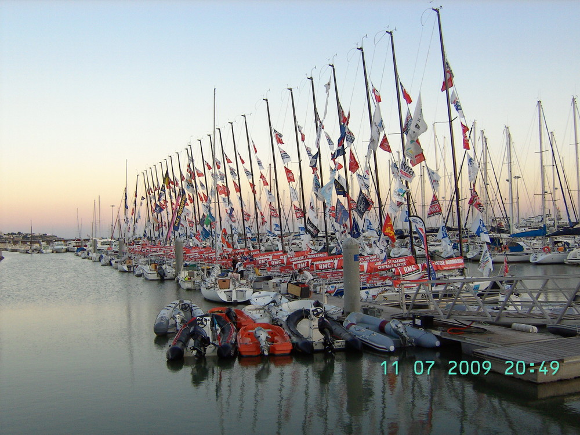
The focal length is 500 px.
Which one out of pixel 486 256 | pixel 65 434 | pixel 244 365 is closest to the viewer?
pixel 65 434

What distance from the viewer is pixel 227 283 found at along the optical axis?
1506 inches

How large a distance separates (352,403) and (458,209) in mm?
16313

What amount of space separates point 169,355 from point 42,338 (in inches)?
400

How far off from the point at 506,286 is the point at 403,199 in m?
9.15

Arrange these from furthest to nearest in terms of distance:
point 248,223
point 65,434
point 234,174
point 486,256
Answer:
1. point 248,223
2. point 234,174
3. point 486,256
4. point 65,434

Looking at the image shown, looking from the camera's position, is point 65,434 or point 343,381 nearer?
point 65,434

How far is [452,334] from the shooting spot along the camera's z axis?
20.0m

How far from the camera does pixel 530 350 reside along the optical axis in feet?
53.8

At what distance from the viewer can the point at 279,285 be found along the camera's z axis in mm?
37531

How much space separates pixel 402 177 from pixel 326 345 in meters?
12.4

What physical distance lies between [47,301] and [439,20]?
36.3 meters

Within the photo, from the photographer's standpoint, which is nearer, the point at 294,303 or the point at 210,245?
the point at 294,303

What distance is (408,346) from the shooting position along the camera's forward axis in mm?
21156

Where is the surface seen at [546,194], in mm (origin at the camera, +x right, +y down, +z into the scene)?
(32926, -2946, 64312)

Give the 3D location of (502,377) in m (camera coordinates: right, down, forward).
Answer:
(7.09, 5.33, 16.69)

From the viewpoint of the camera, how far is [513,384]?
52.4 ft

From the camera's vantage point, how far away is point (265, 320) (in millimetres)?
25812

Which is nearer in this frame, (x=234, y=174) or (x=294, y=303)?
(x=294, y=303)

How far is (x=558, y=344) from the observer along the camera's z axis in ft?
55.3

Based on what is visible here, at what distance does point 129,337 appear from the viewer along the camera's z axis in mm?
26125

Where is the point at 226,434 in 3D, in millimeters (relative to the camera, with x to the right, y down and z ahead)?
(-1671, 5713, 13156)

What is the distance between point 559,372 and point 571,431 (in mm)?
3059
